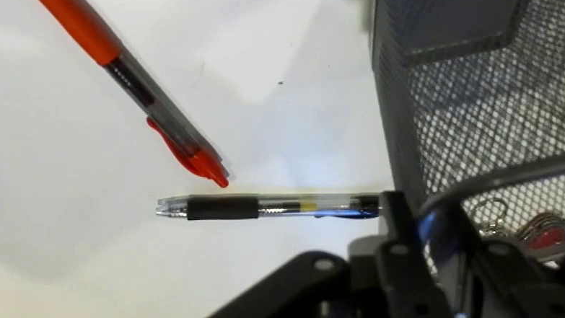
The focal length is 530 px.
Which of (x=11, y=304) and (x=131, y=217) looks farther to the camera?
(x=11, y=304)

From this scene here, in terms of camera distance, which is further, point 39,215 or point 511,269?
point 39,215

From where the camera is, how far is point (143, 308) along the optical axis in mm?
358

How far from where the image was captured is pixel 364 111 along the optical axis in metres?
0.28

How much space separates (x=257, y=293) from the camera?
4.34 inches

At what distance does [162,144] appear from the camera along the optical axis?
0.28 meters

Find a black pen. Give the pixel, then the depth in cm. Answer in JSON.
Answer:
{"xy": [224, 207], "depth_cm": 29.5}

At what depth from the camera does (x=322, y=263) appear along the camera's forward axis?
0.389 feet

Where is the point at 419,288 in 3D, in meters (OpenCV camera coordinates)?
(0.027, 0.026, 0.102)

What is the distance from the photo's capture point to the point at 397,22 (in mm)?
193

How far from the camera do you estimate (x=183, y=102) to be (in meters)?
0.26

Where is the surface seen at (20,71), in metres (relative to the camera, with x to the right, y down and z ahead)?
(-0.113, -0.038, 0.242)

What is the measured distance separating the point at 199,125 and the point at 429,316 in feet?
0.64

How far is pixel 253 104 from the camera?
0.870 ft

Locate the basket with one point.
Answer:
(509, 104)

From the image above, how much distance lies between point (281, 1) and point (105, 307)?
23.4 centimetres

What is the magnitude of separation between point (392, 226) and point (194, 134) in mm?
148

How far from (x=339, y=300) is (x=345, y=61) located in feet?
0.53

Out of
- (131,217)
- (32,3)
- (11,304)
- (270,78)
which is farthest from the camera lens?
(11,304)

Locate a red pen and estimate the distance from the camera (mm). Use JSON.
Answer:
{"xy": [75, 18], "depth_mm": 218}
